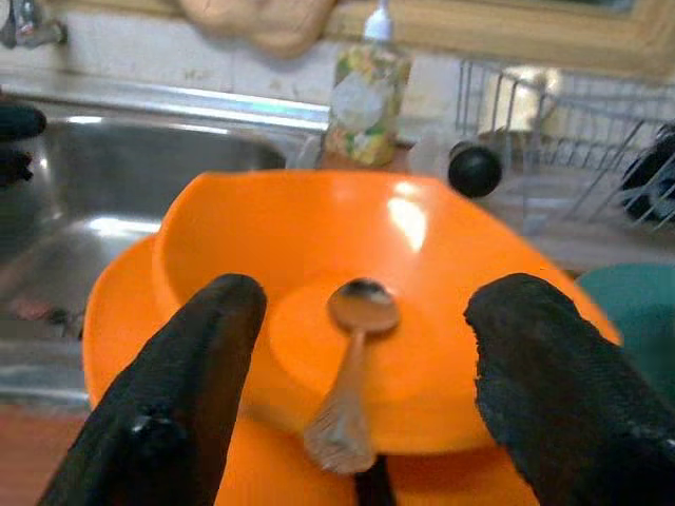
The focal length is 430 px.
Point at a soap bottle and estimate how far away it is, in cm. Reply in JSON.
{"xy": [373, 71], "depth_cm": 44.4}
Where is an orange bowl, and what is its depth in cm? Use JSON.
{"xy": [310, 253], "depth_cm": 26.5}
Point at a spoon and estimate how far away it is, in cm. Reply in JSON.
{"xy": [362, 306], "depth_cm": 24.0}
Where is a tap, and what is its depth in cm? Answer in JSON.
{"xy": [24, 28], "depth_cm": 50.8}
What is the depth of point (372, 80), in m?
0.45
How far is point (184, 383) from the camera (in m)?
0.06
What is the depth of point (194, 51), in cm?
57.2
